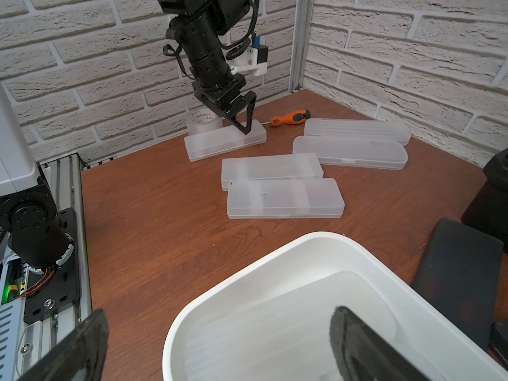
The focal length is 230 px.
I need to center on the white bin located at (279, 262). Shift left or right? Use a full sentence.
To reach the white bin located at (279, 262), the hand has to go right.
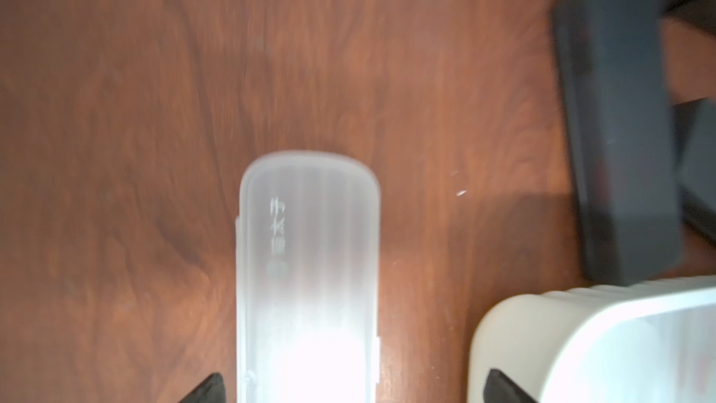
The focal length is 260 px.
I need to center on the white storage box located at (517, 321). Shift left or right? Use a full sentence.
To reach the white storage box located at (517, 321), the hand has to go right.
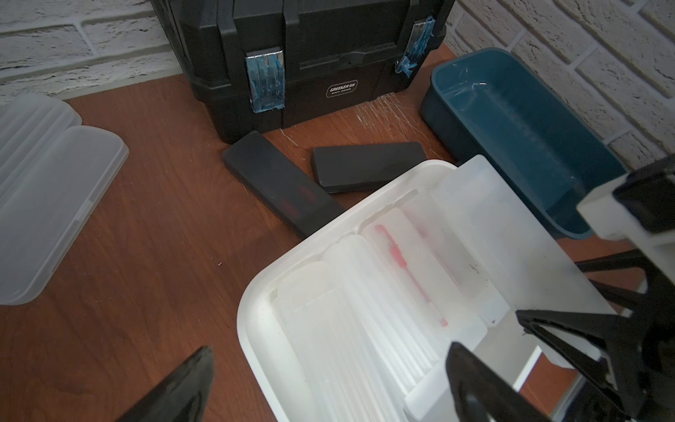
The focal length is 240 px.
I need to center on the red pen located at (397, 256). Shift left or right? Use a full sentence.
To reach the red pen located at (397, 256), the hand has to go right.
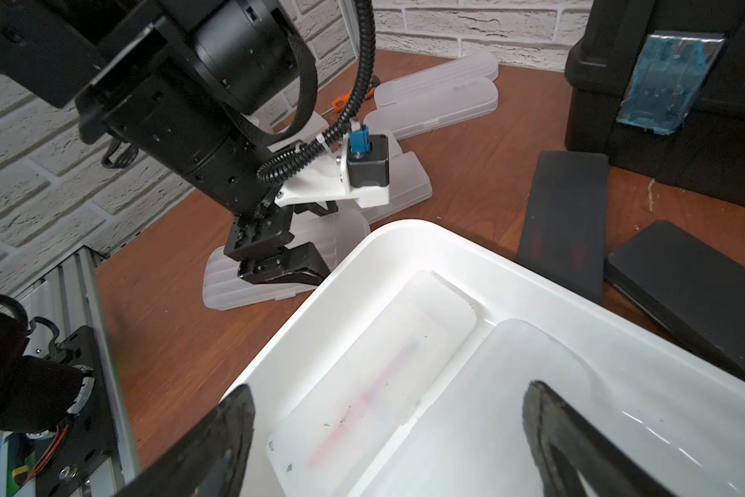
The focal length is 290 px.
I need to center on the storage box located at (438, 237). Shift left or right? Use a full sentence.
To reach the storage box located at (438, 237), the hand has to go right.
